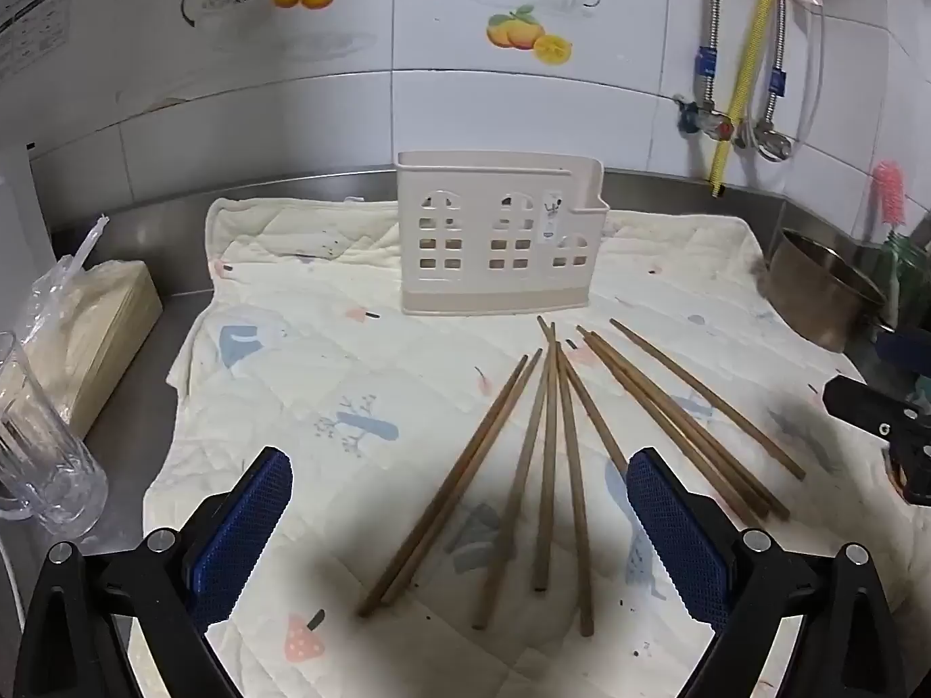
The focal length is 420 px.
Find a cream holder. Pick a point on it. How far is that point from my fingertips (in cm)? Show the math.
Where the fingertips would meet: at (458, 442), depth: about 13.1 cm
Cream holder: at (496, 236), depth: about 35.0 cm
Forward = object depth - fingertip depth = 35.0 - 13.1 = 21.9 cm
Right of the fingertips: about 3.2 cm
Down from the fingertips: about -11.9 cm
Total distance = sqrt(forward^2 + right^2 + down^2) = sqrt(21.9^2 + 3.2^2 + (-11.9)^2) = 25.1 cm
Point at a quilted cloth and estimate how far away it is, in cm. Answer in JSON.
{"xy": [320, 371], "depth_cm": 32.1}
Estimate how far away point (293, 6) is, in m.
0.299
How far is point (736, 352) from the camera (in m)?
0.359
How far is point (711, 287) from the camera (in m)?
0.468
